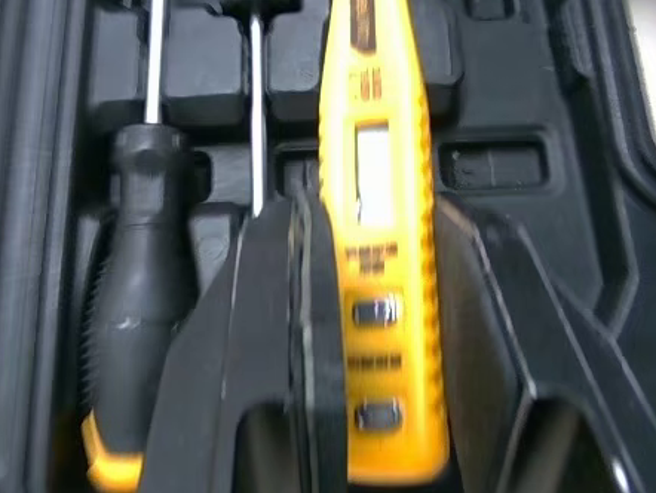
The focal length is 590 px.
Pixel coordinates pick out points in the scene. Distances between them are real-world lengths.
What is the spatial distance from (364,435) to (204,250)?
0.069 meters

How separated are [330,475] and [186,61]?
0.383 ft

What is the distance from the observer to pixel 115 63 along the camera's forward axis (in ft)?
0.493

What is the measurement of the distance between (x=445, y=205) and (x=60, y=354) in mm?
93

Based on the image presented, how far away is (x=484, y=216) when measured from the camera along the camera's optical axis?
76 mm

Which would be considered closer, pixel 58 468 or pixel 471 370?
pixel 471 370

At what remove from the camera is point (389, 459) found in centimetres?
8.3

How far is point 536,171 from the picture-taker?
15.3 cm

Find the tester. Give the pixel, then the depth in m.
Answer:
[376, 251], 0.089 m

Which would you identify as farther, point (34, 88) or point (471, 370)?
point (34, 88)

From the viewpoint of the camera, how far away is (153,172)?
0.139 meters

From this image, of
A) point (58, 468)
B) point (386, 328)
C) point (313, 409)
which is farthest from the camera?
point (58, 468)

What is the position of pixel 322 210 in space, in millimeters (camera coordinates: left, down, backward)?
(1, -5, -85)

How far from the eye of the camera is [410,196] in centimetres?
9.1

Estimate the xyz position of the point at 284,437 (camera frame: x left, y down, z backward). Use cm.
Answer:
(0.4, 1.9, -5.9)

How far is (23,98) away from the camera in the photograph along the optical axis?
0.143 m

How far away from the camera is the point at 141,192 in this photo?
138 mm
